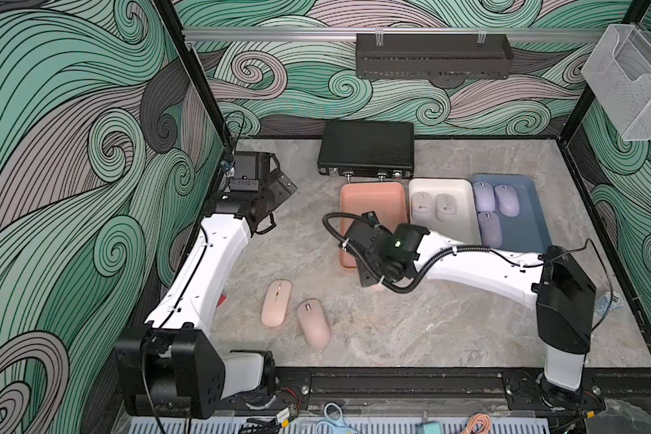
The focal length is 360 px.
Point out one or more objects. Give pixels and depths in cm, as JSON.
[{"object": "flat pink mouse", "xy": [275, 308], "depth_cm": 85.1}, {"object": "pink mouse", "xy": [314, 324], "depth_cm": 81.9}, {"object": "blue scissors", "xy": [334, 424], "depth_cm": 70.6}, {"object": "black cable bundle", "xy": [252, 428], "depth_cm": 73.3}, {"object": "black case", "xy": [389, 147], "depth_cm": 115.1}]
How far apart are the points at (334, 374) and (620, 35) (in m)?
1.103
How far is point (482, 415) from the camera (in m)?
0.712
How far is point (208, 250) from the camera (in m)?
0.493
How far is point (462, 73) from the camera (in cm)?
92.3
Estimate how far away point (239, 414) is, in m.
0.721
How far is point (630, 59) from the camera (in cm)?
94.9
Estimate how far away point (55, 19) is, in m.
0.618
